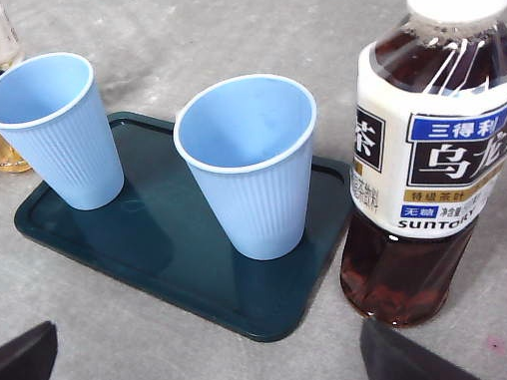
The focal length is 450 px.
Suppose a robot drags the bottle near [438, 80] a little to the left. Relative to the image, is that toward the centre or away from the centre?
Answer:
Toward the centre.
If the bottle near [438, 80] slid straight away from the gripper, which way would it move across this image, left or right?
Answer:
Right.
